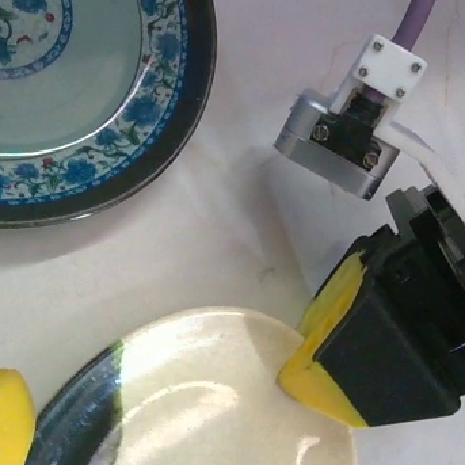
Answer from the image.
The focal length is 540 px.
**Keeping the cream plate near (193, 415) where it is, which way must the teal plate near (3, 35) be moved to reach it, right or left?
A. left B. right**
B.

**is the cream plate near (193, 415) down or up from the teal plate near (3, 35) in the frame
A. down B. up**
A.

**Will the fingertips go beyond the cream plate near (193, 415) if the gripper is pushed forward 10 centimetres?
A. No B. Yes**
B.

